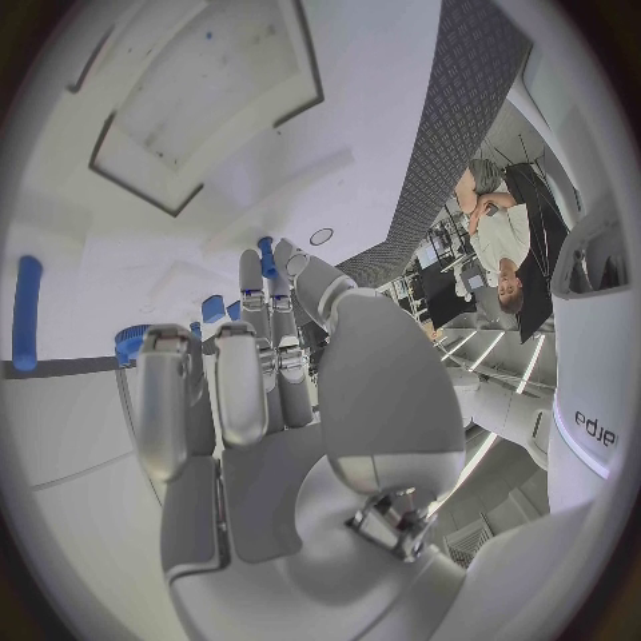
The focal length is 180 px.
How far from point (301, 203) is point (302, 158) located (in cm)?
3.0

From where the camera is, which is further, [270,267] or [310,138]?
[270,267]

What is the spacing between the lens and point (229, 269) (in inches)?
5.41

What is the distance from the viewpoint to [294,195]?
0.098 m

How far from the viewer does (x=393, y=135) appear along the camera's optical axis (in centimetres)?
7.7

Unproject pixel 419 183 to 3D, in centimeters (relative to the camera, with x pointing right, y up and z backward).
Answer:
(10.1, 10.5, -13.7)

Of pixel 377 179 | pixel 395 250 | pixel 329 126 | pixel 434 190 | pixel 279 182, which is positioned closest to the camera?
pixel 329 126

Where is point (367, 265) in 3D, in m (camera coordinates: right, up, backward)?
(0.097, 0.080, -0.315)

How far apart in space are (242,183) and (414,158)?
5.02 inches

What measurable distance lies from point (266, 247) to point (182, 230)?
5.8 cm

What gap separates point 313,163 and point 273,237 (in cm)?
5.6

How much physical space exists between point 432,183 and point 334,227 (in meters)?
0.112

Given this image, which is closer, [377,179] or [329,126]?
[329,126]

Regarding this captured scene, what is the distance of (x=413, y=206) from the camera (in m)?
0.174

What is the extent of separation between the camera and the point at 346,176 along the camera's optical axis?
99 millimetres

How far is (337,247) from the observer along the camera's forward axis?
185 millimetres

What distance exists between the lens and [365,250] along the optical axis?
24.4 cm

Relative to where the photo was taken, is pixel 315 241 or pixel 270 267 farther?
pixel 315 241

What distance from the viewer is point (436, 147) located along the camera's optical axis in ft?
0.317

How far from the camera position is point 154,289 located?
0.109 m

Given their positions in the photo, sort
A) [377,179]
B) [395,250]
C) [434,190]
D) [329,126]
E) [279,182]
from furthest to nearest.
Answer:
1. [395,250]
2. [434,190]
3. [377,179]
4. [279,182]
5. [329,126]

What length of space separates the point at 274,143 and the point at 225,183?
0.028 meters

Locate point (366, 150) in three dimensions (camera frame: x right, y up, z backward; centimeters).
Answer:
(3.0, 7.8, -8.4)
